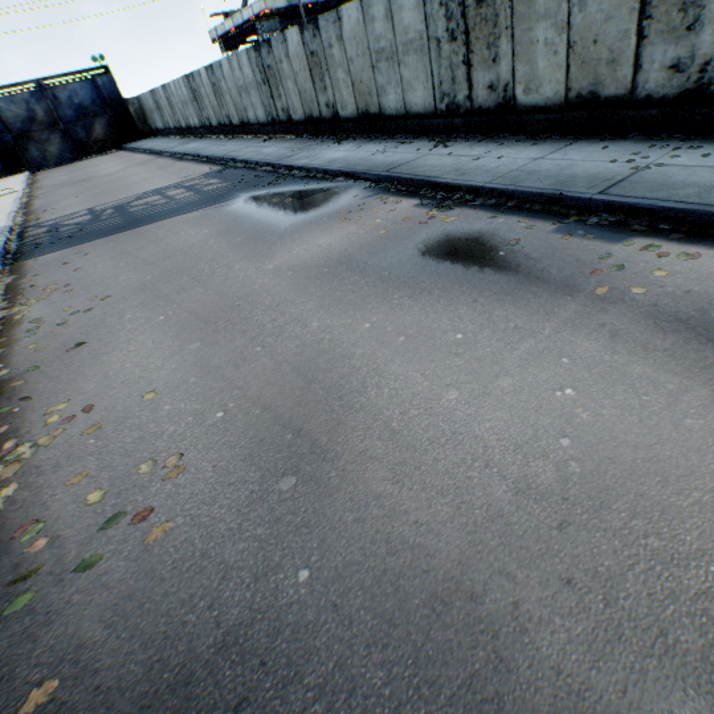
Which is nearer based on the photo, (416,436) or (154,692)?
(154,692)

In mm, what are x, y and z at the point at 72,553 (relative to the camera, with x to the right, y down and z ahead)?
(-1927, 1318, 3037)

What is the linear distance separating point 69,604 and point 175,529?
0.67 metres

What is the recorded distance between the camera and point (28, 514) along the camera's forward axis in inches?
135

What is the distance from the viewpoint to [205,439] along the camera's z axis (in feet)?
12.0

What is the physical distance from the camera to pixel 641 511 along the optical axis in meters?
2.33

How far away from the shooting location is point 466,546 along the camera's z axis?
2417mm

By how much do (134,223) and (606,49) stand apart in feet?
36.6

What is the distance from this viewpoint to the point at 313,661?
85.2 inches

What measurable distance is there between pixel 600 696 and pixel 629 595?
1.52ft

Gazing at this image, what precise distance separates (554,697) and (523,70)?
9.99m

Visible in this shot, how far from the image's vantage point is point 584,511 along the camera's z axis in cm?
240

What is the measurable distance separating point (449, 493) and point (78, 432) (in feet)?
11.5

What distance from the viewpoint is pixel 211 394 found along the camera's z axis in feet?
13.6

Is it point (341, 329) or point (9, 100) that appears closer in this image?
point (341, 329)

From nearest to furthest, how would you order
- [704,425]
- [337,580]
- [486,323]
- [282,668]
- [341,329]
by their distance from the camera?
[282,668] < [337,580] < [704,425] < [486,323] < [341,329]

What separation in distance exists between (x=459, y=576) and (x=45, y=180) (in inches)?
1360

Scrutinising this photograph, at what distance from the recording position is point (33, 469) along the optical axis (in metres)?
3.86

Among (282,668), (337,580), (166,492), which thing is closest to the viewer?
(282,668)

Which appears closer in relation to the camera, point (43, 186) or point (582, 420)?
point (582, 420)

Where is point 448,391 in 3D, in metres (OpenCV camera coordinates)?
(0.74, 0.27, 3.42)

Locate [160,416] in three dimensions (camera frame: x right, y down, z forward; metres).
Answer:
(-1.81, 0.54, 4.05)

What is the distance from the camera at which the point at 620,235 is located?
15.9 ft
